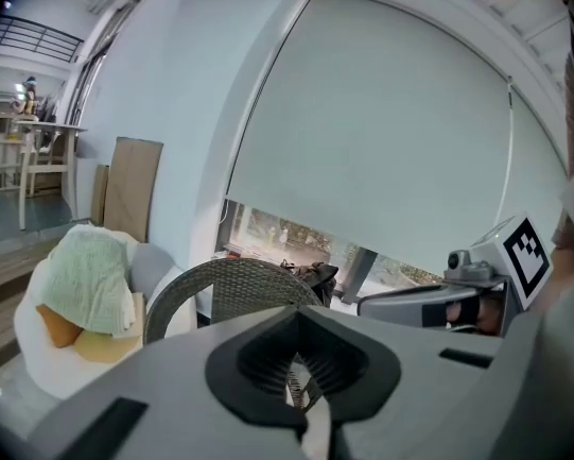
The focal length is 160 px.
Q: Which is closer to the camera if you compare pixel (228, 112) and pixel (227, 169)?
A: pixel (228, 112)
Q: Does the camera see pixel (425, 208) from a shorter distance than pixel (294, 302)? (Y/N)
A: N.
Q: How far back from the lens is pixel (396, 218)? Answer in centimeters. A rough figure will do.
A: 77
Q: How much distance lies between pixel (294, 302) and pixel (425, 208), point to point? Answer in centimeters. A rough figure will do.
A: 87
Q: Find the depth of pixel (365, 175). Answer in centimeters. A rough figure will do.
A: 76
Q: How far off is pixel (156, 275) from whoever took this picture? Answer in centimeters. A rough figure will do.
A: 74
